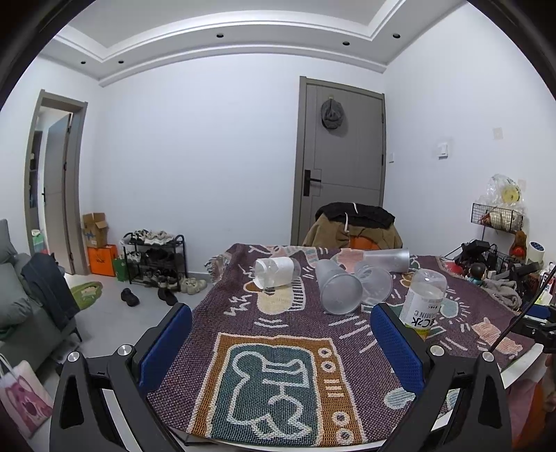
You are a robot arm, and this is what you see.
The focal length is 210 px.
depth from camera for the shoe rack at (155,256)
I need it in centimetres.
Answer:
~174 cm.
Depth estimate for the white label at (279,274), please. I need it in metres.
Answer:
~0.47 m.
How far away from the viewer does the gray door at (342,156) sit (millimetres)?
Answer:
~1758 mm.
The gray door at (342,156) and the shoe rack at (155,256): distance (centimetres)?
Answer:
~193 cm.
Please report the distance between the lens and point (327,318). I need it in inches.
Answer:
~15 in.
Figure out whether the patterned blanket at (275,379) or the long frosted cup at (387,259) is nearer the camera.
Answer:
The patterned blanket.
